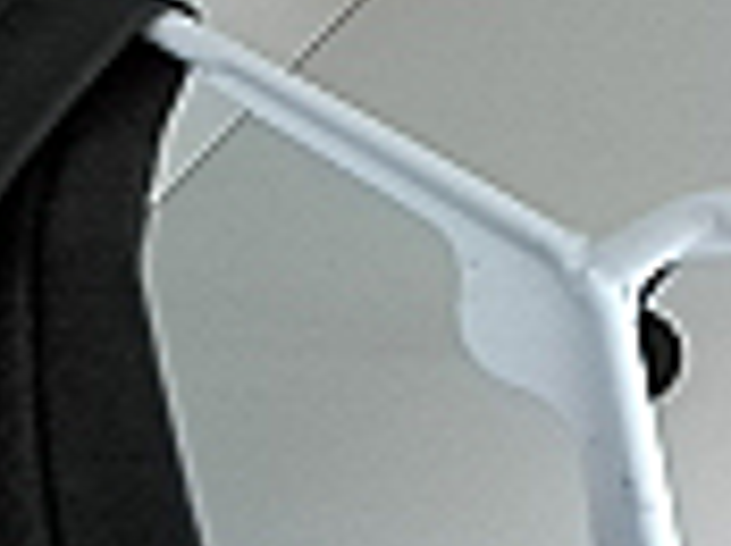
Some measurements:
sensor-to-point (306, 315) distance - 0.370 m
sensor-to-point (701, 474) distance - 0.294 m
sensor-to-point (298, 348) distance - 0.365 m
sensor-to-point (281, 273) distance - 0.381 m
